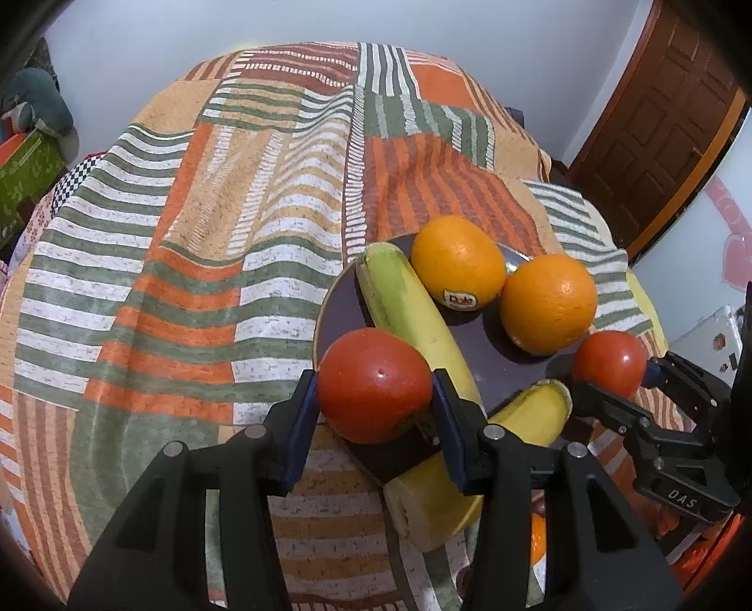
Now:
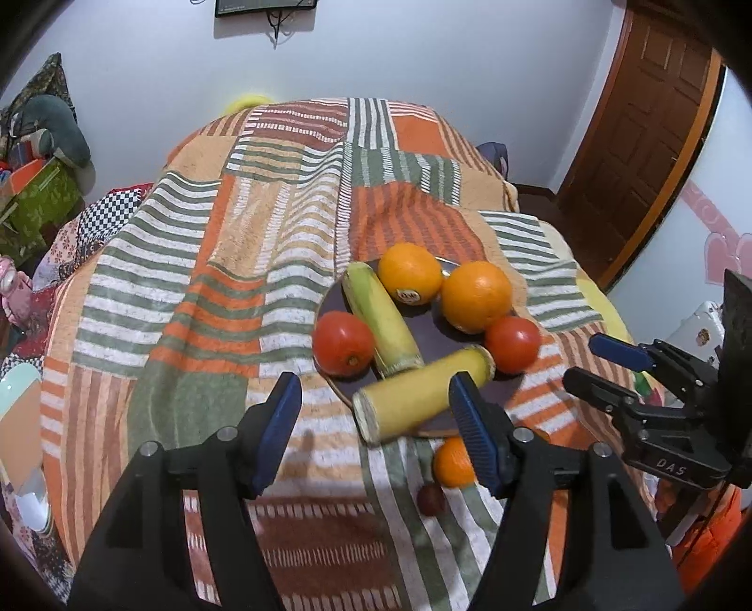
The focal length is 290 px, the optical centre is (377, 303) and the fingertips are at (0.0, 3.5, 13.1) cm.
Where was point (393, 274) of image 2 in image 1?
[436, 264]
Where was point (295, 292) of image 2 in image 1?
[283, 288]
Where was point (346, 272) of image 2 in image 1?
[362, 256]
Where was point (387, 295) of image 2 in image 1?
[428, 297]
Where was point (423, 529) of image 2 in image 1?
out of view
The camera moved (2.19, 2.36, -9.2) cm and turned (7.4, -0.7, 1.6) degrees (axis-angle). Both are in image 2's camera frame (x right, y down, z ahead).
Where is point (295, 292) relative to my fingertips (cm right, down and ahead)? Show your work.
Match in image 1: (283, 288)
Lens distortion: small
With the camera's turn undone = (283, 288) rotated by (-7.4, 0.7, -1.6) degrees = (287, 328)
Shift in y = 328 - 292 = 36 px
Pixels from centre = 328 - 303 = 25 px
Depth = (focal length * move down - pixels from centre * move ahead) / shift = (290 * 2.36 - 25 * (-9.2)) / 36 = (684.4 - (-230)) / 36 = 914.4 / 36 = 25.4 cm
Right of the camera ≈ -7.4 cm
Down from the camera ≈ -1.0 cm
From the fingertips = (right, down, depth) - fingertips = (-7.4, -1.0, 25.4) - (0.0, 3.5, 13.1) = (-7.4, -4.5, 12.3) cm
If I closed now, would that point be between the fingertips? no
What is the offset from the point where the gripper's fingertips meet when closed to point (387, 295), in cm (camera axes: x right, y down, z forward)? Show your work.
Match in image 1: (428, 297)
Lens distortion: small
With the camera's turn undone = (428, 297) rotated by (-7.4, 0.7, -1.6) degrees = (432, 333)
Shift in x = 432 - 387 = 45 px
Pixels from centre = 432 - 377 = 55 px
Depth = (focal length * move right - pixels from centre * move ahead) / shift = (290 * 2.19 - 55 * (-9.2)) / 45 = (635.1 - (-506)) / 45 = 1141.1 / 45 = 25.4 cm
Right of the camera = (x - centre x) * depth / focal length = (387 - 377) * 25.4 / 290 = 0.9 cm
Down from the camera = (y - centre y) * depth / focal length = (295 - 303) * 25.4 / 290 = -0.7 cm
From the fingertips = (right, down, depth) - fingertips = (0.9, -0.7, 25.4) - (0.0, 3.5, 13.1) = (0.9, -4.2, 12.3) cm
If I closed now, would that point be between the fingertips? no
